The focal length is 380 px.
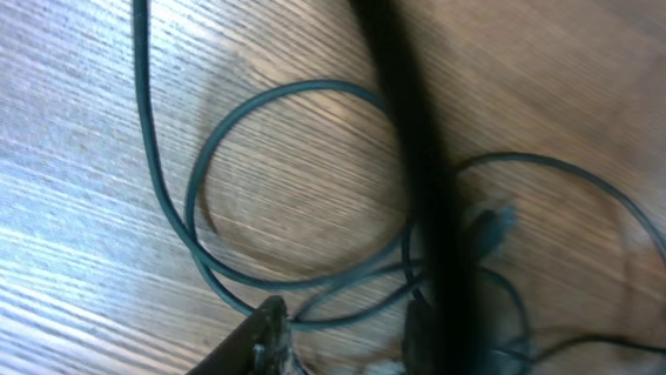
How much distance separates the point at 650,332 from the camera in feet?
0.67

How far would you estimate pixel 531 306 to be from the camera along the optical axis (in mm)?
193

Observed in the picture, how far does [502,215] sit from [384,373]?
0.10 m

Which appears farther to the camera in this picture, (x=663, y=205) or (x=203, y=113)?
(x=663, y=205)

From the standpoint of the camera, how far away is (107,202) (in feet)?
0.53

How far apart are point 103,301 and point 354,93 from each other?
0.14 m

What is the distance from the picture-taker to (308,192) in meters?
0.17

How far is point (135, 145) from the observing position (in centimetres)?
15.7

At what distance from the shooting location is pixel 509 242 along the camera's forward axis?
0.602 ft

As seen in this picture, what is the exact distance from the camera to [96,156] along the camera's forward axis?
156 mm

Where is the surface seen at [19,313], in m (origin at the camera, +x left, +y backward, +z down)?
(0.135, -0.169, 0.054)

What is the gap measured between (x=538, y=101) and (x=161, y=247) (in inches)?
7.07

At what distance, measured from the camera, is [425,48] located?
158 millimetres

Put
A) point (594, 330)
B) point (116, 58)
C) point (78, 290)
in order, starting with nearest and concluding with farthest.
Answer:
point (116, 58) → point (78, 290) → point (594, 330)

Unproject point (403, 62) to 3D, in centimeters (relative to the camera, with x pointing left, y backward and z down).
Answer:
(-3.0, -15.9, -5.2)

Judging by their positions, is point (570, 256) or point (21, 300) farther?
point (570, 256)

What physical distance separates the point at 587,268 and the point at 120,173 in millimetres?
227

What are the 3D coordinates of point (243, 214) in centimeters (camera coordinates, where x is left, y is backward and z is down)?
(3.9, -16.8, 1.2)

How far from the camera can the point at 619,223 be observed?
0.614 feet

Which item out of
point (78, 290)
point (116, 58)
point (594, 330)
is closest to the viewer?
point (116, 58)

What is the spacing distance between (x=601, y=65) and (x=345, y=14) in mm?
120

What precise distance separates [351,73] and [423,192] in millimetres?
62

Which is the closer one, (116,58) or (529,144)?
(116,58)
